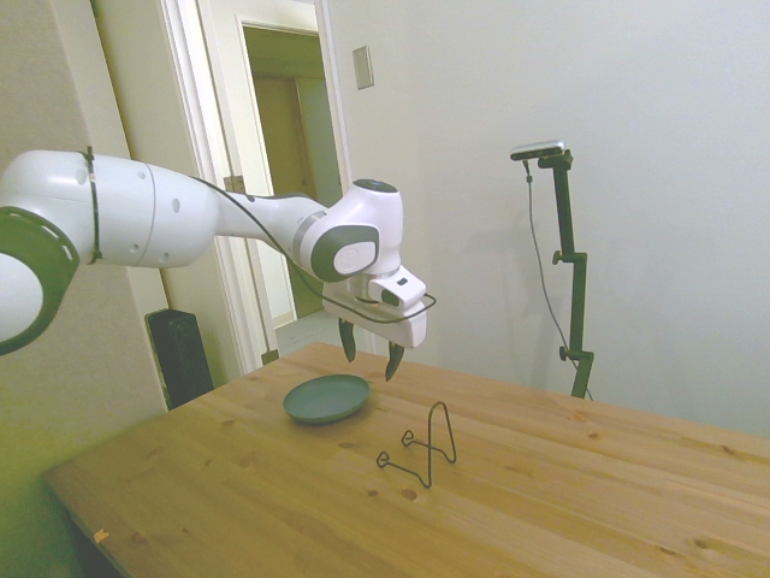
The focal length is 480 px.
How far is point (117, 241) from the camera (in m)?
0.449
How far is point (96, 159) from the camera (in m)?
0.440
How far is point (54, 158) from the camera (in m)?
0.417
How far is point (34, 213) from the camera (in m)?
0.384
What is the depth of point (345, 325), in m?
0.846
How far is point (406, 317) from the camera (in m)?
0.731
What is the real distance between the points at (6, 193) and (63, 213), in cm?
4.5
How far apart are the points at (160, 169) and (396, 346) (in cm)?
45.0
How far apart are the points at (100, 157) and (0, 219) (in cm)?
11.4
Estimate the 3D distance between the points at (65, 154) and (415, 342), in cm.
51.0
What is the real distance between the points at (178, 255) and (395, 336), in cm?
37.9
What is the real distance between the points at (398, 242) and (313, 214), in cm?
13.9
